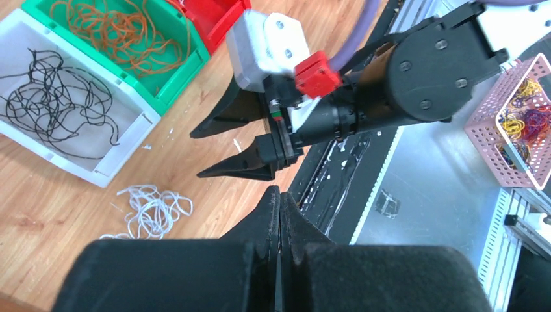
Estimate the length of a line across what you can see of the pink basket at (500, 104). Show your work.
True size ≈ 30.4 cm
Edges: (507, 71), (507, 186)
Size in pixels = 186 - 71 = 115 px
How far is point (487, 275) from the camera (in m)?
0.652
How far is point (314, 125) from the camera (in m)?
0.234
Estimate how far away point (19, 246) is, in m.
0.345
